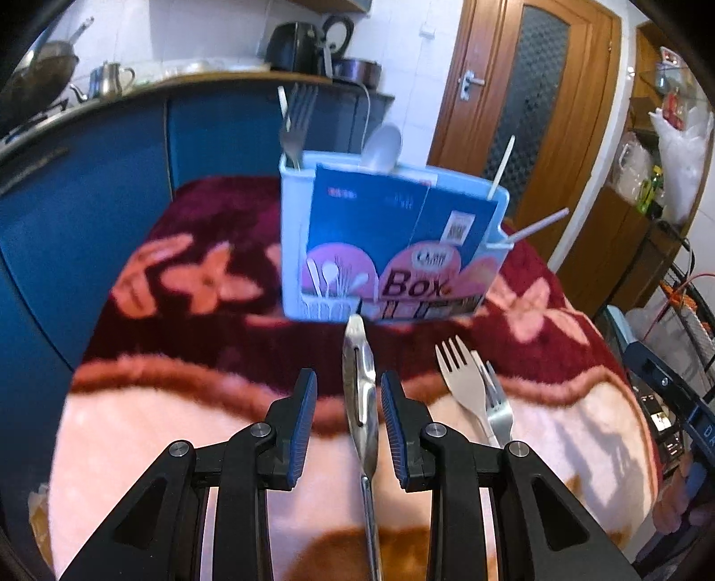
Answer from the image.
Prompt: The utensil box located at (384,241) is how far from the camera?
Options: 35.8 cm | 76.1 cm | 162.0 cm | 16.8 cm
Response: 16.8 cm

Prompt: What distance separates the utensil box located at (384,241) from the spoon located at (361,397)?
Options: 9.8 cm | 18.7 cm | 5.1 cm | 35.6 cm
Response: 9.8 cm

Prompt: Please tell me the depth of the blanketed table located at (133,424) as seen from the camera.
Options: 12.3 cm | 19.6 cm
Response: 12.3 cm

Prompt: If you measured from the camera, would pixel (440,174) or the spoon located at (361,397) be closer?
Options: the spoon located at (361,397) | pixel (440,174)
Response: the spoon located at (361,397)

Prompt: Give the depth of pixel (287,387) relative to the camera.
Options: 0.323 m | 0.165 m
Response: 0.165 m

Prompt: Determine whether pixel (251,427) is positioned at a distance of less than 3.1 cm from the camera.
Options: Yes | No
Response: No

